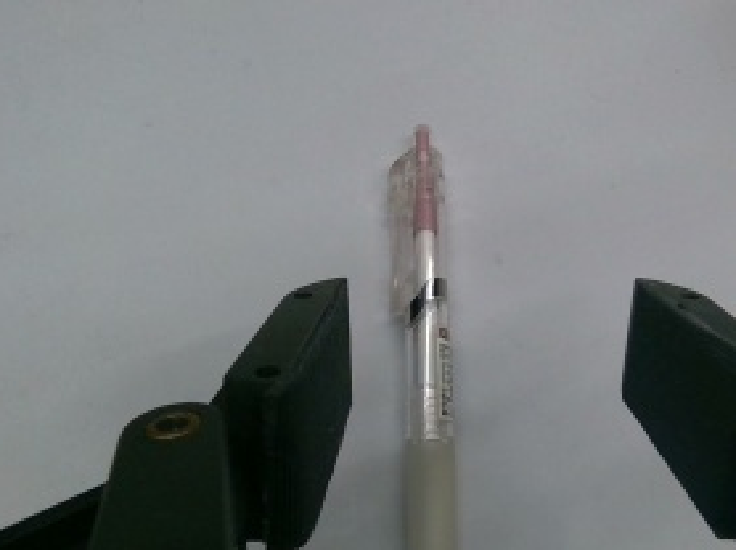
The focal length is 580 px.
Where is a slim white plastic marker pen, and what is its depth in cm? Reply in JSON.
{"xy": [416, 170], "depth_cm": 16.7}
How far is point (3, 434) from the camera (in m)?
0.133
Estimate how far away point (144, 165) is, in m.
0.166
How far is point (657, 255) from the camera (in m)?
0.174
